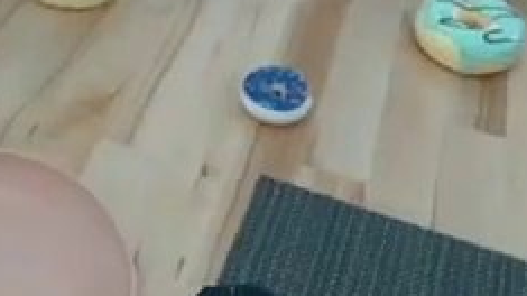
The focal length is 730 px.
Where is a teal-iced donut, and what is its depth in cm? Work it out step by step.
Location: (467, 21)
Endpoints: (415, 30), (525, 30)
Size in pixels = 525 - 415 = 110 px
True size ~ 8.2 cm
Distance from the camera = focal length * true size / size in pixels = 730 * 8.2 / 110 = 54.4 cm
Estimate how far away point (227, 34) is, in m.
0.56
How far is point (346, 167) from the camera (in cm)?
48.2
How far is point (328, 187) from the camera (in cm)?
47.0
